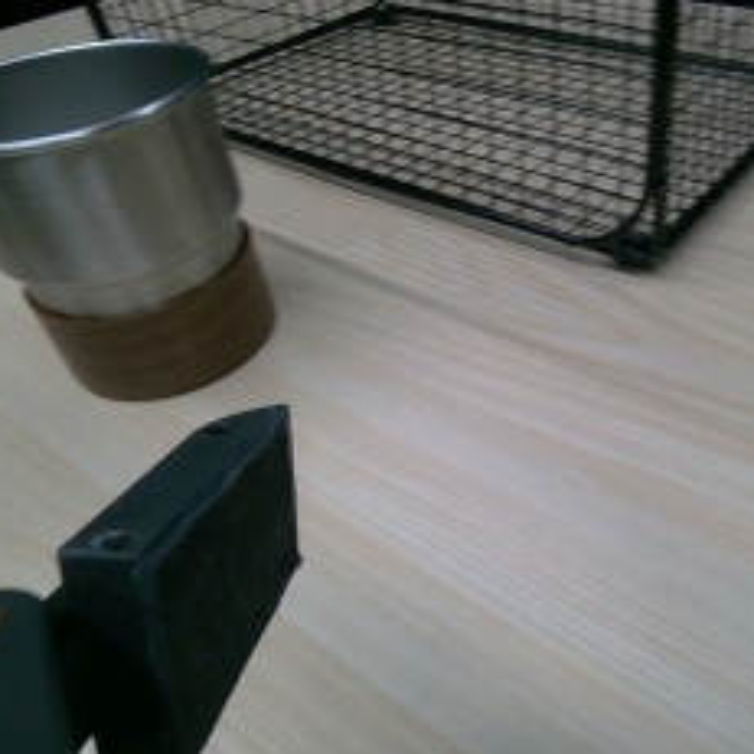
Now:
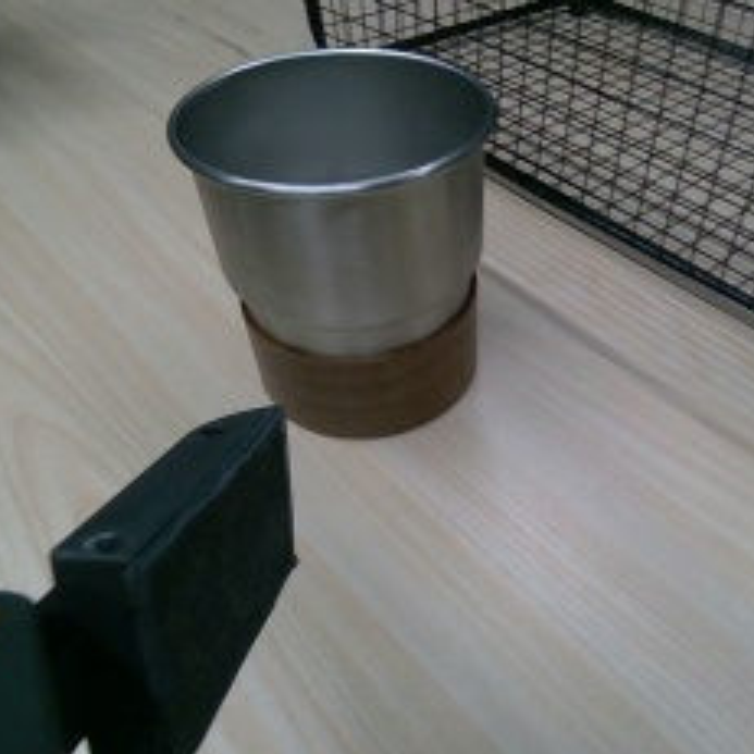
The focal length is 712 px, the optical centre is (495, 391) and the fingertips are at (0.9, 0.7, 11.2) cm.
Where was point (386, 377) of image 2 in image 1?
[170, 329]
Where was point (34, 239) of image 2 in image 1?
out of view
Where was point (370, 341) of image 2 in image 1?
[147, 294]
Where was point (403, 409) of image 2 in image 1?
[197, 361]
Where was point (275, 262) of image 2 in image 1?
[36, 231]
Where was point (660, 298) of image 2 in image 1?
[447, 238]
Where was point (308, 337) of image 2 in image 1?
[84, 301]
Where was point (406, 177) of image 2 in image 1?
[130, 118]
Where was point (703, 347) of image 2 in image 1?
[485, 270]
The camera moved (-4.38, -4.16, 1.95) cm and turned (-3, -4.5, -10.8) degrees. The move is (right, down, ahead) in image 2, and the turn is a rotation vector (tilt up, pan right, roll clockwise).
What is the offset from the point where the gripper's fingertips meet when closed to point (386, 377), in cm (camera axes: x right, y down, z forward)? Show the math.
In image 1: (170, 329)
Lens distortion: small
Without the rotation = (170, 329) rotated by (3, 4.5, 10.8) degrees = (253, 241)
Shift in y = 241 - 377 = -136 px
Pixels from centre = 241 - 391 = -150 px
Depth = (focal length * move down - pixels from centre * move ahead) / shift = (712 * (-4.16) - (-150) * 1.95) / (-136) = (-2961.92 - (-292.5)) / (-136) = -2669.42 / (-136) = 19.6 cm
Right of the camera = (x - centre x) * depth / focal length = (386 - 495) * 19.6 / 712 = -3.0 cm
Down from the camera = (y - centre y) * depth / focal length = (377 - 391) * 19.6 / 712 = -0.4 cm
Offset = (right, down, depth) - fingertips = (-3.0, -0.4, 19.6) - (0.9, 0.7, 11.2) = (-3.9, -1.1, 8.4) cm
Between the fingers? no
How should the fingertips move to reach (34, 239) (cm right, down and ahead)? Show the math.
In image 1: out of view, so can't triangulate
Estimated depth ≈ 27.6 cm
Right of the camera = (x - centre x) * depth / focal length = (34 - 495) * 27.6 / 712 = -17.9 cm
Down from the camera = (y - centre y) * depth / focal length = (239 - 391) * 27.6 / 712 = -5.9 cm
Offset = (right, down, depth) - fingertips = (-17.9, -5.9, 27.6) - (0.9, 0.7, 11.2) = (-18.8, -6.6, 16.4) cm
Between the fingers? no
